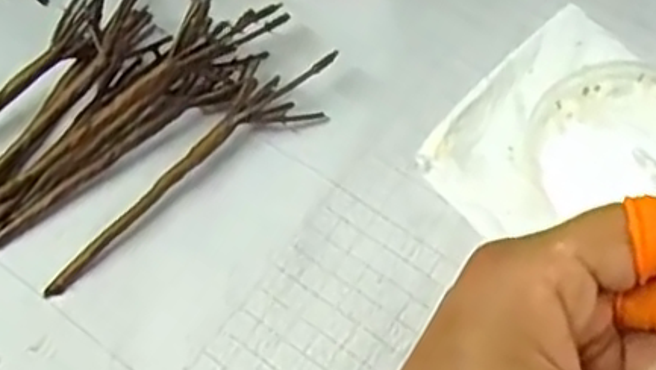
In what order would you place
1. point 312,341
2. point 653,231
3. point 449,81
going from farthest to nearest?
point 449,81
point 312,341
point 653,231

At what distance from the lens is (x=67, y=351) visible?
12.78 inches

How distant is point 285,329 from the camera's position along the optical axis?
12.75 inches

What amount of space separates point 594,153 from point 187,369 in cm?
17.7

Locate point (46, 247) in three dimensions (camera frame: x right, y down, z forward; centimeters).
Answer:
(-10.7, 2.3, 34.1)

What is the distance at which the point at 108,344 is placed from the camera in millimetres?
324

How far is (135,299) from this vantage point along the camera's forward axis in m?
0.331

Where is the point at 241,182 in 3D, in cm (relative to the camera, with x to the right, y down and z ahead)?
(-3.4, -0.1, 34.7)

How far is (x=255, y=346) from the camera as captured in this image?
1.055 feet

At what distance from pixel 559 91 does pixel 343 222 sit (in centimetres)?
10.6

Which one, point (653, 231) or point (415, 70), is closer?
point (653, 231)

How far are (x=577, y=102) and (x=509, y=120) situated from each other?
3.0cm

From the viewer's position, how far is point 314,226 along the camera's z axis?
1.108 feet

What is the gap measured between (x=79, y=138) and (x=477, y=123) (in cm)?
16.0

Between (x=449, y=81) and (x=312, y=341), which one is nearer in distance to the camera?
(x=312, y=341)

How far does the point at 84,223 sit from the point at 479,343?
0.192m

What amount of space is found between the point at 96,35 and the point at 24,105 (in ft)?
0.133

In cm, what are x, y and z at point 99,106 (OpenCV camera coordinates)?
(-9.2, -3.2, 35.5)

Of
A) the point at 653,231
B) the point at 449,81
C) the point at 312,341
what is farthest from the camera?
the point at 449,81

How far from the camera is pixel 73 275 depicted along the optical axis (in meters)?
0.336

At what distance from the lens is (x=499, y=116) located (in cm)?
35.0

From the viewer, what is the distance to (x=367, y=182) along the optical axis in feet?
1.133

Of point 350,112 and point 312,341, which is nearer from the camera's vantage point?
point 312,341
